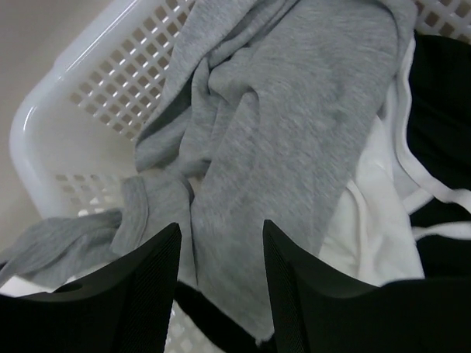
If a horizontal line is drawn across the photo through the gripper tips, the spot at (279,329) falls below it.
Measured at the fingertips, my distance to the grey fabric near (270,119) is 2.4 inches.
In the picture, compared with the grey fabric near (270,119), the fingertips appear lower.
